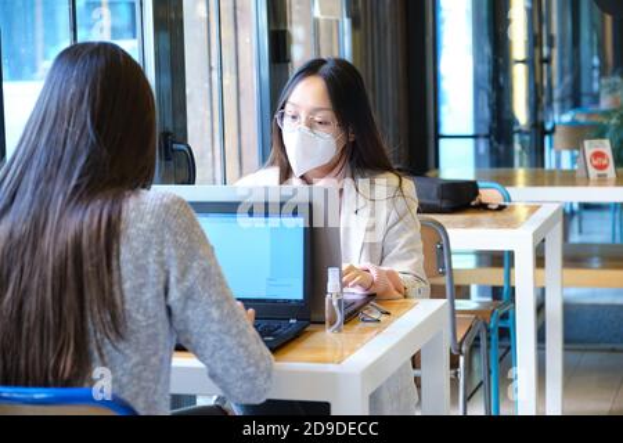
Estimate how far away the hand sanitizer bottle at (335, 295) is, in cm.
307.9
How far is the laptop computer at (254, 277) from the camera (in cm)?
312.6
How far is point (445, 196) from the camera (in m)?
5.60
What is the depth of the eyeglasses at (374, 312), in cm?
331.2
